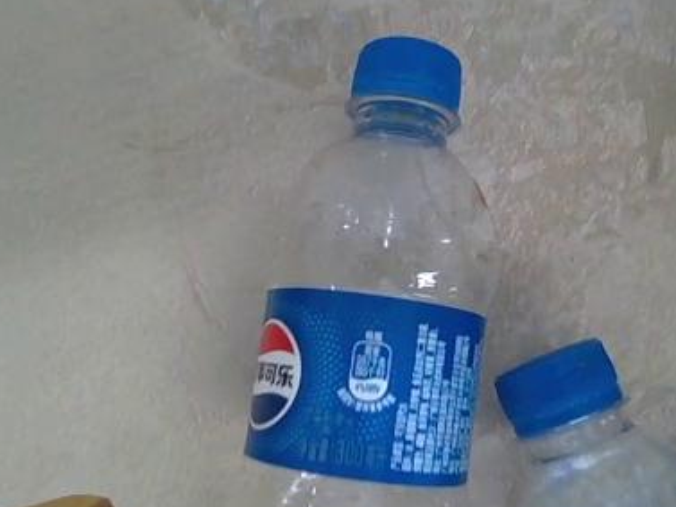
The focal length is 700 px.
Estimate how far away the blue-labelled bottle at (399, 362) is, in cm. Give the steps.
Real size ≈ 5.4 cm
Edges: (261, 349), (480, 371)
Apparent size = √((480 − 261)² + (371 − 349)²) = 220 px
Depth = focal length × real size ÷ apparent size = 700 × 5.4 ÷ 220 = 17.2 cm
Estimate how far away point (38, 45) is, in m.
0.218
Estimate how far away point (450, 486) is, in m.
0.163
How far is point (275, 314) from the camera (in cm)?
17.0
